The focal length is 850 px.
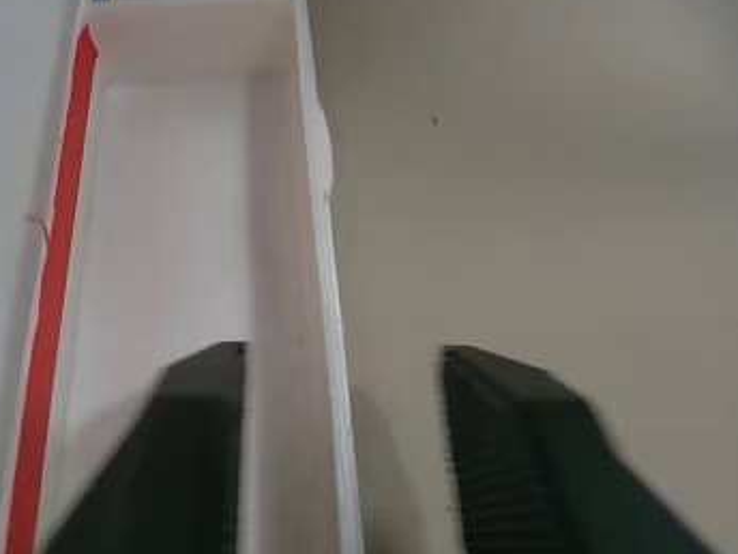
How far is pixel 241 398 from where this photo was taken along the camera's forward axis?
9.6cm

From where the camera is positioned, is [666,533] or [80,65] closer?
[666,533]

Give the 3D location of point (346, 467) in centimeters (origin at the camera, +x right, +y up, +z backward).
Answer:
(-0.3, -2.1, -9.1)

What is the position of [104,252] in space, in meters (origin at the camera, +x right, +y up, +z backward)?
(-0.042, 0.004, -0.130)

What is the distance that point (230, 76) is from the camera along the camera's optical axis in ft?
0.510

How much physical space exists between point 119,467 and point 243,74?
9.6 cm

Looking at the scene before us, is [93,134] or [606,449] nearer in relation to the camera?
[606,449]

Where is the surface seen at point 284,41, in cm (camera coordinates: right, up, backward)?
(-1.5, 4.1, -14.9)

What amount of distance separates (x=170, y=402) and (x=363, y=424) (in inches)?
1.38

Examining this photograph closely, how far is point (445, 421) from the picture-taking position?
0.105 meters

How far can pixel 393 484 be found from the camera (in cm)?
10.9

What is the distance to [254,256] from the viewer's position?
13.1 cm

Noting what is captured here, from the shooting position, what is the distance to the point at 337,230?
0.136 metres

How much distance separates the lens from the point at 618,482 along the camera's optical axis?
7.3 cm

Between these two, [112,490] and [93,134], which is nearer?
[112,490]

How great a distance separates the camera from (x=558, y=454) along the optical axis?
7.5cm

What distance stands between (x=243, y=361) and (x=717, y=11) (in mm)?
138

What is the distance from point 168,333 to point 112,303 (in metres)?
0.010

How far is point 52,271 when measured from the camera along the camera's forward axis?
0.394 ft

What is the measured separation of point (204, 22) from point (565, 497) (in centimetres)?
11.7

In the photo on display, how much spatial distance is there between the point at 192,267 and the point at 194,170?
2.0 cm
